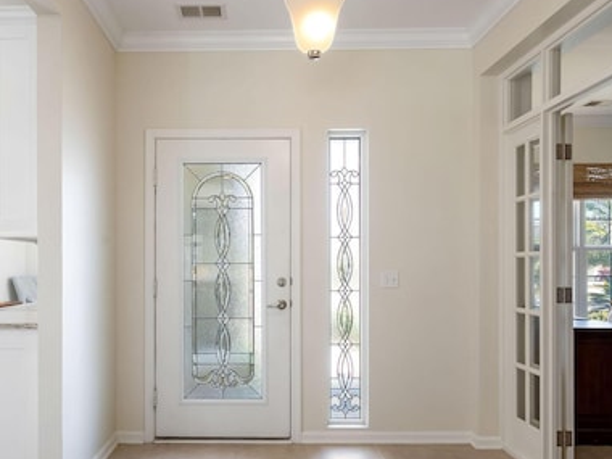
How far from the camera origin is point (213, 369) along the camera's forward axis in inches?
150

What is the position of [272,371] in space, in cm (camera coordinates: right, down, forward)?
(-23, 97, 381)

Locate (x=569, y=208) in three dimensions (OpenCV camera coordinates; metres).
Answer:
(1.47, -0.11, 3.39)

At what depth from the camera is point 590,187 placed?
21.8 feet

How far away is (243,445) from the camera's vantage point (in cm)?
371

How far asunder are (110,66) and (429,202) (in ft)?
7.62

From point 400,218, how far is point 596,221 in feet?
13.0

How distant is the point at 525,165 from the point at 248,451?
2504 millimetres

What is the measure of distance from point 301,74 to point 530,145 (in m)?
1.52

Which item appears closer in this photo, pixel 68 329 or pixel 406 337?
pixel 68 329

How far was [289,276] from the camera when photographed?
12.7 feet

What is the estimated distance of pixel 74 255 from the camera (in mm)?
2862

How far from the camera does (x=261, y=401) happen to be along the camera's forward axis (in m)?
3.80

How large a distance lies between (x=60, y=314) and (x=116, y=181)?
136cm

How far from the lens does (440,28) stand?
397 cm

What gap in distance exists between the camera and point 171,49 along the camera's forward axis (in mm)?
3854

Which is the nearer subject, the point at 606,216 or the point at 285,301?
the point at 285,301

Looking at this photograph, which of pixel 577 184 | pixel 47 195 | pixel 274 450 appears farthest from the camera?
pixel 577 184

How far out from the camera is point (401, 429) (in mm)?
3864

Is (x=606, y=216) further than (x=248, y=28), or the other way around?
(x=606, y=216)

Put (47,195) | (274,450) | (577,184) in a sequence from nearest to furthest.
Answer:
(47,195), (274,450), (577,184)

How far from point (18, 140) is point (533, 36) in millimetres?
2825

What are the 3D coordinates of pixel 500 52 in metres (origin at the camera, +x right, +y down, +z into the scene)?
(1.15, -1.06, 3.64)
